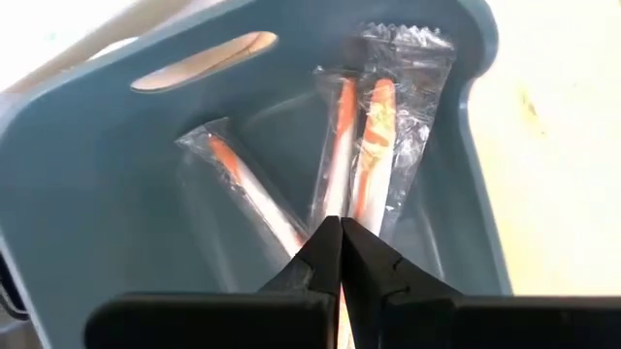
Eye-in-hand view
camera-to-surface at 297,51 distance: 12.1 cm
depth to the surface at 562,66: 12.7 cm
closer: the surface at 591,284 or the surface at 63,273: The surface at 63,273
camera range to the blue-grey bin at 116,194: 12.6 cm
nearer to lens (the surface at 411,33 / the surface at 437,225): The surface at 411,33
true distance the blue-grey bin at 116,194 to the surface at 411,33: 13.2 cm
